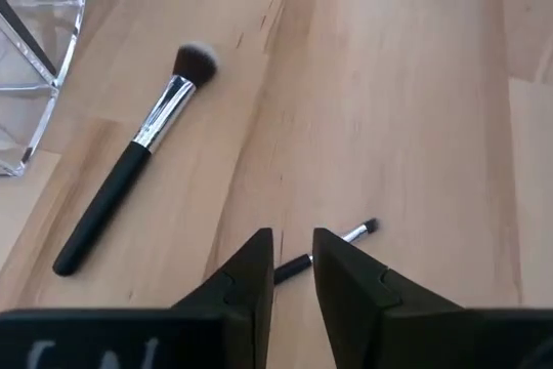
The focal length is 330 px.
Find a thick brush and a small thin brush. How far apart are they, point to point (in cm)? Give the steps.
Thick brush: pixel (133, 158), depth ≈ 16.2 cm
Small thin brush: pixel (358, 233), depth ≈ 15.3 cm
Difference in the image plane ≈ 11.3 cm
Depth difference = 16.2 - 15.3 = 0.9 cm
Distance = √(difference in the image plane² + depth difference²) = √(11.3² + 0.9²) = 11.3 cm
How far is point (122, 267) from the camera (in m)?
0.15
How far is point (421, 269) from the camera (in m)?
0.15
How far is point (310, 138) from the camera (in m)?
0.17
